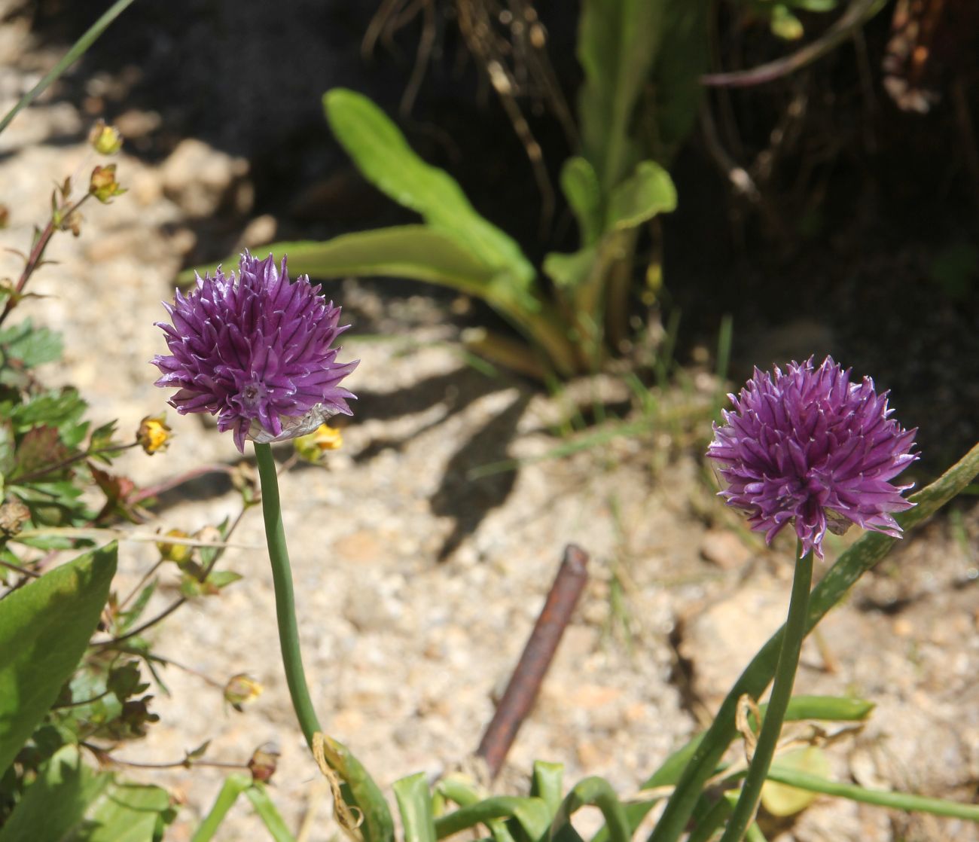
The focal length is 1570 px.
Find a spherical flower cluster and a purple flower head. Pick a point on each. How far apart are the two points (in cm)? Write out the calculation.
Spherical flower cluster: pixel (255, 353), depth ≈ 24.9 cm
Purple flower head: pixel (812, 454), depth ≈ 24.8 cm
Offset across the image ≈ 9.0 cm
Depth offset = 24.9 - 24.8 = 0.1 cm
Straight-line distance = √(offset across the image² + depth offset²) = √(9.0² + 0.1²) = 9.0 cm
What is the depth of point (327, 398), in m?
0.25
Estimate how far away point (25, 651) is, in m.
0.29
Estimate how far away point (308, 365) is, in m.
0.25
